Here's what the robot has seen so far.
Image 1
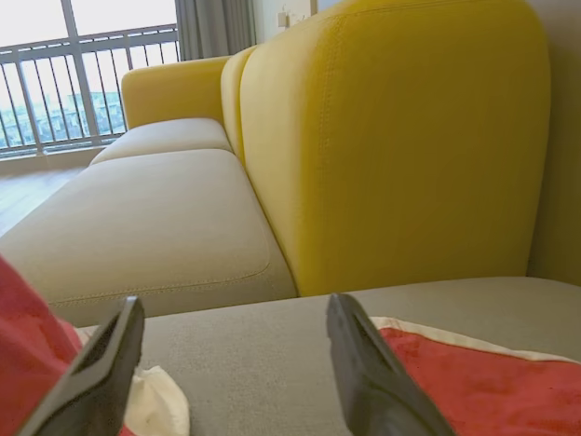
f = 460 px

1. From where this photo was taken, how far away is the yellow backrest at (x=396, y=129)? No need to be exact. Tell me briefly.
Looks like 20 inches.
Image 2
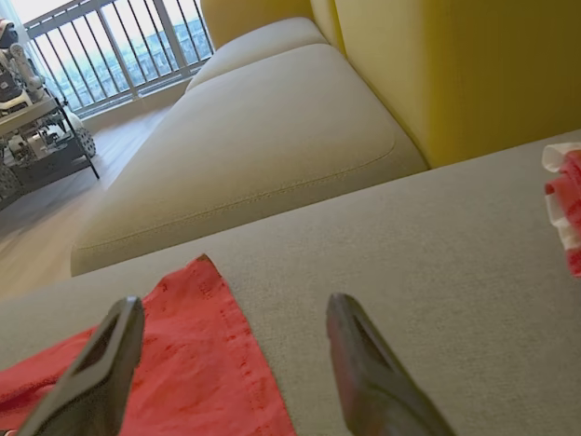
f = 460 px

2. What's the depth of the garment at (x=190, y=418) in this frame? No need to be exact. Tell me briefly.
Around 9 inches.
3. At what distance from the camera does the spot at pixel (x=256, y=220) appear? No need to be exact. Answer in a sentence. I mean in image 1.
I'd say 30 inches.
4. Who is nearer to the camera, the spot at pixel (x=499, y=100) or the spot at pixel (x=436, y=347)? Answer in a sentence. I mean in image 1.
The spot at pixel (x=436, y=347) is closer.
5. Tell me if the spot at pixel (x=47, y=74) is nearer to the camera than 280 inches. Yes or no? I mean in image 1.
Yes.
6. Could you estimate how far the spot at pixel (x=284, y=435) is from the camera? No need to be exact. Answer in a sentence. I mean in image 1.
Its depth is about 11 inches.
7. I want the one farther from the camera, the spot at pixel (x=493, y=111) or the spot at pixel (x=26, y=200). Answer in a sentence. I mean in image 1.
The spot at pixel (x=26, y=200) is farther.
